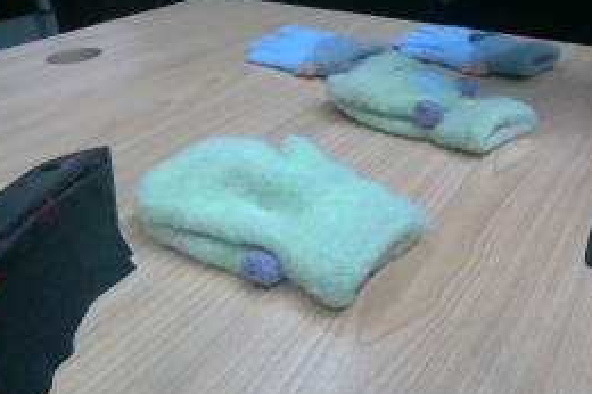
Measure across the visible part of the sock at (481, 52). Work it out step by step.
Actual size ≈ 12.5 cm
Edge pixels: (397, 38), (550, 65)
Apparent size = √((550 - 397)² + (65 - 38)²) = 155 px
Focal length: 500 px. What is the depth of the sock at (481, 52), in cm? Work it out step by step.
Distance from the camera = focal length · actual size / apparent size = 500 · 12.5 / 155 = 40.3 cm
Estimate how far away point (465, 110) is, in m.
0.279
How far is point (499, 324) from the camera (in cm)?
16.9
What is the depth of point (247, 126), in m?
0.311
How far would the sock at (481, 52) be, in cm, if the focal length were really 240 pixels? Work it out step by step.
Distance from the camera = focal length · actual size / apparent size = 240 · 12.5 / 155 = 19.4 cm
